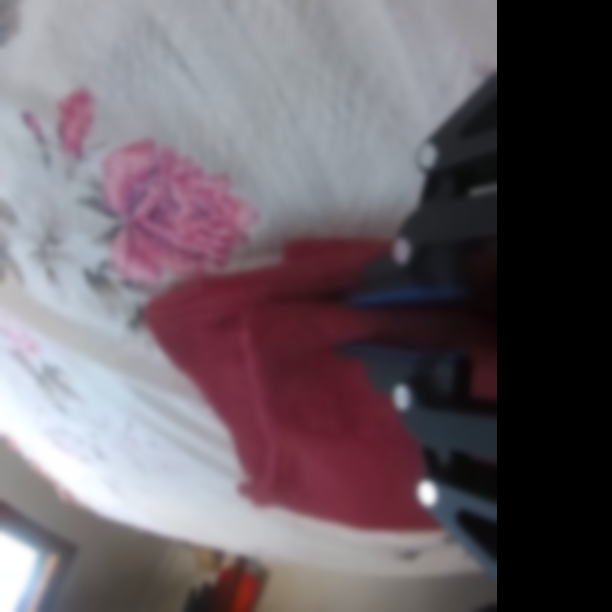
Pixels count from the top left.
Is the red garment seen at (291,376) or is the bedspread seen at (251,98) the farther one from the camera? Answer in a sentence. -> The red garment is the more distant one.
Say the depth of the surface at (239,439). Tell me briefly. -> Looks like 201mm.
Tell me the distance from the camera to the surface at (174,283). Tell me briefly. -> 163mm.
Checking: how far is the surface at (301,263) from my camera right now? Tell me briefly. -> 117mm from the camera.
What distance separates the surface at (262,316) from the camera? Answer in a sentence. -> It's about 124mm away.
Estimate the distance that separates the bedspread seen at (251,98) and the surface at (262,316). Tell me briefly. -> Straight line: 84mm.
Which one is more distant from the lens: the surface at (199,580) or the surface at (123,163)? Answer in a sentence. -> The surface at (199,580) is the more distant one.
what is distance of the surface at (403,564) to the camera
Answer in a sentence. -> The surface at (403,564) sits about 426mm away.
